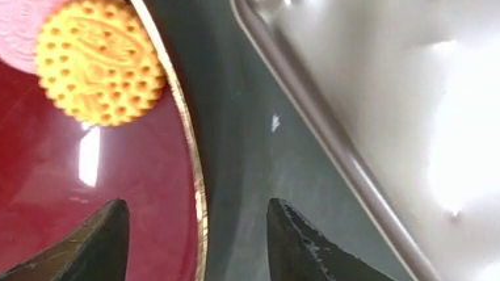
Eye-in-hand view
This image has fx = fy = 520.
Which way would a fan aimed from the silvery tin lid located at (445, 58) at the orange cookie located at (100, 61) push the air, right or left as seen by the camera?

Left.

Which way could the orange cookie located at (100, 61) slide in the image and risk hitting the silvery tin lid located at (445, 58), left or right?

Right.

